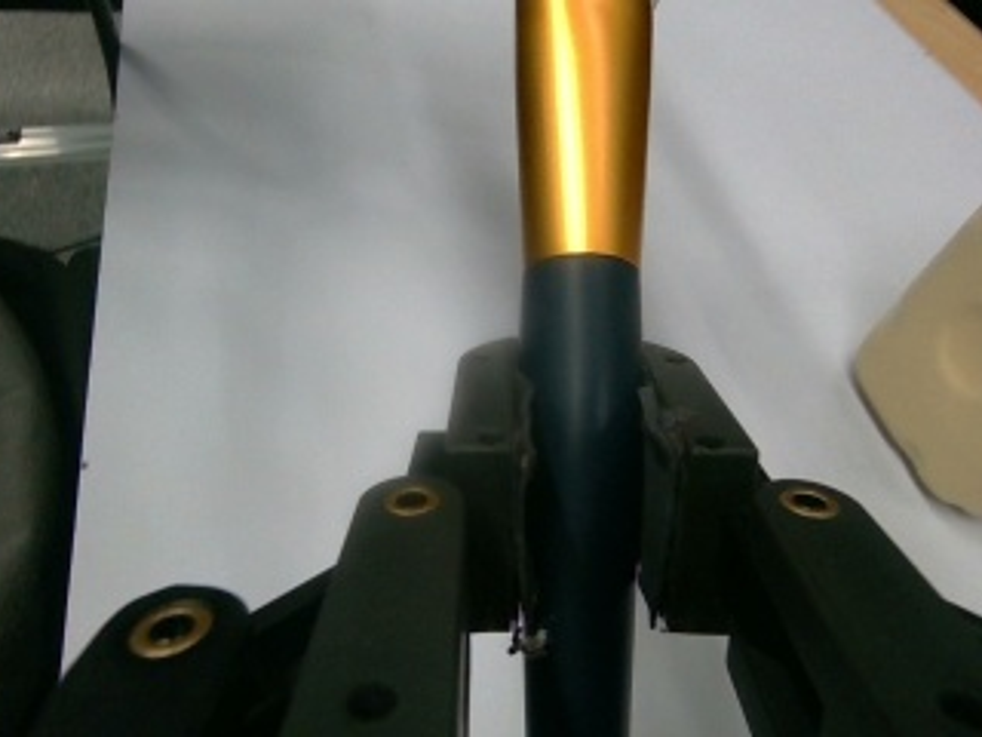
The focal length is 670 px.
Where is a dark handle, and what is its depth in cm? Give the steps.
Position in the image: (584, 462)
Opposite edges: (523, 368), (639, 368)
Size in pixels = 639 - 523 = 116 px
Physical size ~ 1.7 cm
Depth = focal length * physical size / size in pixels = 670 * 1.7 / 116 = 9.8 cm
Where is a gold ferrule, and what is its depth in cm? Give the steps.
Position in the image: (584, 127)
Opposite edges: (520, 132), (645, 132)
Size in pixels = 645 - 520 = 125 px
Physical size ~ 1.9 cm
Depth = focal length * physical size / size in pixels = 670 * 1.9 / 125 = 10.2 cm
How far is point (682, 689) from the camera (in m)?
0.210
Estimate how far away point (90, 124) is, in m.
1.313
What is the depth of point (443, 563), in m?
0.062
